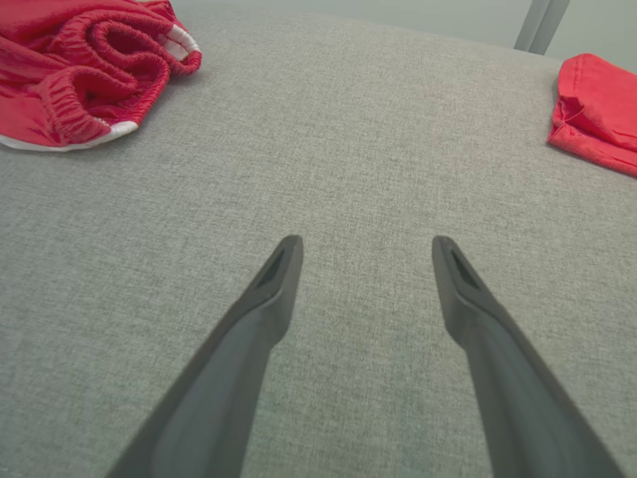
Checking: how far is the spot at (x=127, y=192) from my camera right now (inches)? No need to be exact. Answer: 7 inches.
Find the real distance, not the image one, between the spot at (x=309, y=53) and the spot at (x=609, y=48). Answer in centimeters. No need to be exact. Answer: 68 centimeters.
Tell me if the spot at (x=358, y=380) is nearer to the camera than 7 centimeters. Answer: No.
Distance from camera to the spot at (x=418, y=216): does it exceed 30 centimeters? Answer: No.
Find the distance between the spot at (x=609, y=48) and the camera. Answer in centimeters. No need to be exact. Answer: 55 centimeters.
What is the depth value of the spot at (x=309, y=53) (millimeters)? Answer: 273 millimeters.
